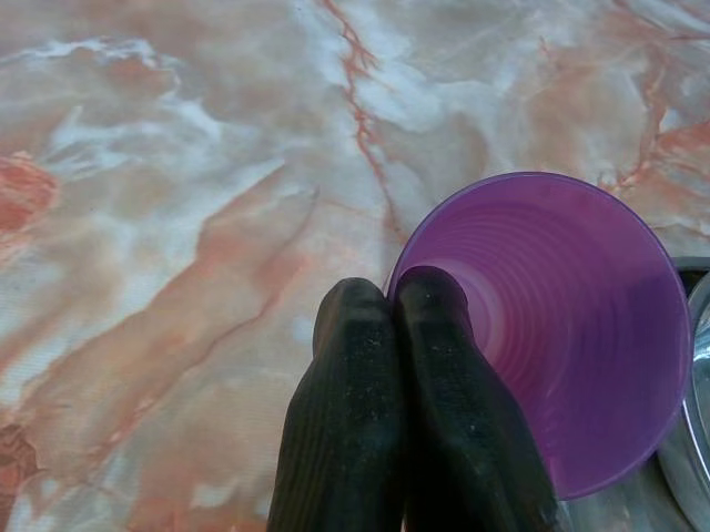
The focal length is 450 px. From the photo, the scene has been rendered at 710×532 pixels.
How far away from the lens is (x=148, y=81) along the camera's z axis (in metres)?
0.24

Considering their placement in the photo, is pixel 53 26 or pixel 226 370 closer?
pixel 226 370

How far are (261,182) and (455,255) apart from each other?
0.11m

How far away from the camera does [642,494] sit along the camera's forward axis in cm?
17.5

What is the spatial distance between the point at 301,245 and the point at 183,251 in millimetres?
52

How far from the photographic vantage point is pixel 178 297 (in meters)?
0.19

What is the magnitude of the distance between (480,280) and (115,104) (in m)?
0.20

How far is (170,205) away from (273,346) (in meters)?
0.08

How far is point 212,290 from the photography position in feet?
0.63

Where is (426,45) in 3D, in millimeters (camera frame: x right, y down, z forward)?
(46, -147, 302)

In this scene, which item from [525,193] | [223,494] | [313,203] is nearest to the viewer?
[525,193]

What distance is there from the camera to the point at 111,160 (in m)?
0.22

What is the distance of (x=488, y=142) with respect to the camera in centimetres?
26.5

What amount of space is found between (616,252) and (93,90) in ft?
0.83

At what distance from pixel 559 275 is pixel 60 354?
18.1cm

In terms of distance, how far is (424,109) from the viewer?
270mm

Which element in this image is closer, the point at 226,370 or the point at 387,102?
the point at 226,370

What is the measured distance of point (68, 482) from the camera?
0.15m

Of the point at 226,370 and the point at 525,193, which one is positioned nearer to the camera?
the point at 525,193

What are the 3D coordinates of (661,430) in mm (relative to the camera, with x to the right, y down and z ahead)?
(73, 40, 107)

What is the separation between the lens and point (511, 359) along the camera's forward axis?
16.6 centimetres

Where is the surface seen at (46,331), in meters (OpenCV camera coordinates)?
(-0.120, 0.026, 0.173)

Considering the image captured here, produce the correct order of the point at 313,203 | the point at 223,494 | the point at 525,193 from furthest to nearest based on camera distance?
the point at 313,203
the point at 223,494
the point at 525,193
